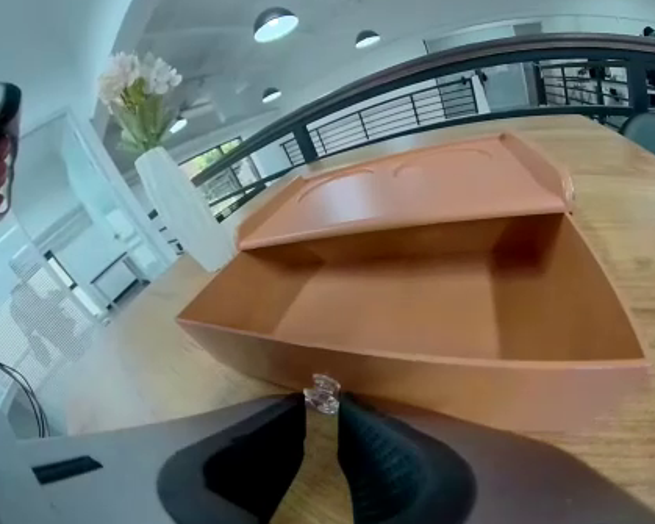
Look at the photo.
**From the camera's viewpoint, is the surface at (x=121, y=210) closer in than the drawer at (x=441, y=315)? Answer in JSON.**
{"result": false}

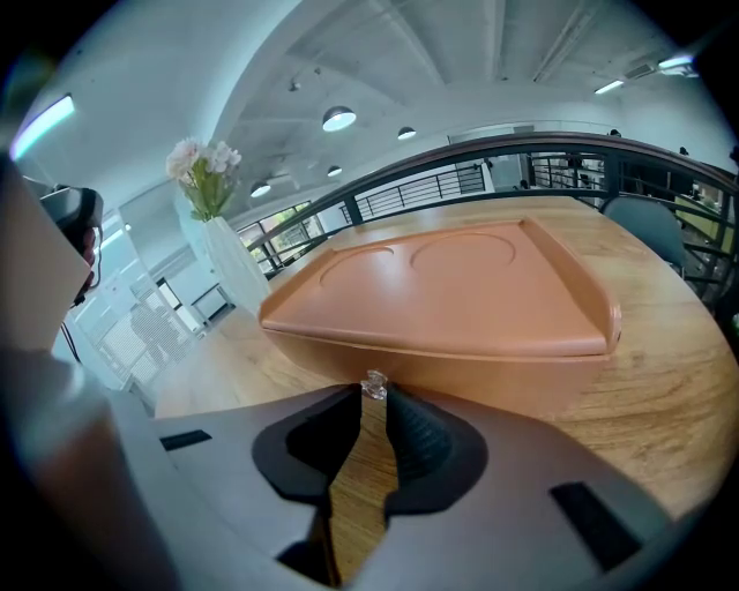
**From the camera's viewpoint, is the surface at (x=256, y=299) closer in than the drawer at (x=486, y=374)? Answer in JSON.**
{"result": false}

